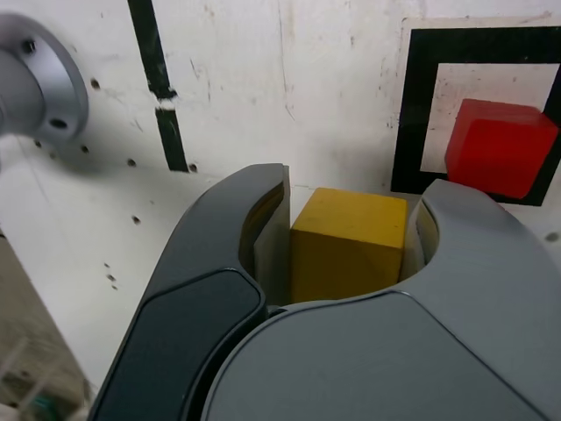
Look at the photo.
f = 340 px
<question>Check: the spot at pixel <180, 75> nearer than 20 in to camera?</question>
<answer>yes</answer>
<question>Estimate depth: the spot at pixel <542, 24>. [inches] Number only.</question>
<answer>6.9</answer>
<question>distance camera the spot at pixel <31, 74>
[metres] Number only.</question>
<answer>0.270</answer>
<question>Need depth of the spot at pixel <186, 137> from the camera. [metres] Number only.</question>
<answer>0.280</answer>
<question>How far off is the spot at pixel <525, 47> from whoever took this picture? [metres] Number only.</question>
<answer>0.183</answer>
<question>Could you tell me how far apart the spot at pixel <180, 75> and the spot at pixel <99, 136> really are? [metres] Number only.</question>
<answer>0.109</answer>
